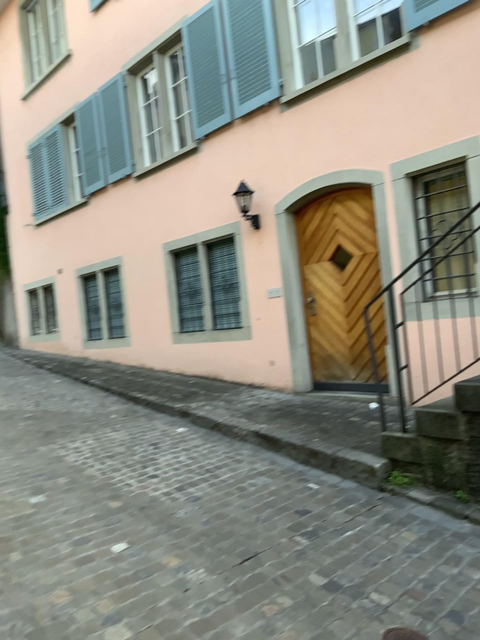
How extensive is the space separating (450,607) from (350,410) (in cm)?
247

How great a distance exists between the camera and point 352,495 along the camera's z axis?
351cm

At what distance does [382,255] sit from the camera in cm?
491

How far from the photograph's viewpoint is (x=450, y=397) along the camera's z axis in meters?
3.50

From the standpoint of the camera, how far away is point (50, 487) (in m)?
3.66

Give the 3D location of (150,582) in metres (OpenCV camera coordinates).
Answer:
(-0.43, 1.26, 2.54)

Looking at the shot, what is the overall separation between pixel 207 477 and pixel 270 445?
74cm

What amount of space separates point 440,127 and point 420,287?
52.1 inches

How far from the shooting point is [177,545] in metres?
2.89

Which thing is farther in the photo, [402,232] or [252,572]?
[402,232]

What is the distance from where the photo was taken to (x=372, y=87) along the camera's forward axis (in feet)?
16.0

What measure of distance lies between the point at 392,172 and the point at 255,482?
2.90 metres

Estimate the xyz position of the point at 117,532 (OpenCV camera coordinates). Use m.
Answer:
(-0.70, 1.21, 3.03)

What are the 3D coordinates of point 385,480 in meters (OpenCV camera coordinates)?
(0.97, 1.09, 3.61)

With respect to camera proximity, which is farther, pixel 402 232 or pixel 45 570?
pixel 402 232

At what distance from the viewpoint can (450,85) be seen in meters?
4.32

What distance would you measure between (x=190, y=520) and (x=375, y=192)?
332 centimetres

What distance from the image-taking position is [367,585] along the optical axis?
8.30ft

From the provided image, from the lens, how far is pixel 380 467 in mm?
3680

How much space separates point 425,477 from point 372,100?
10.9 ft
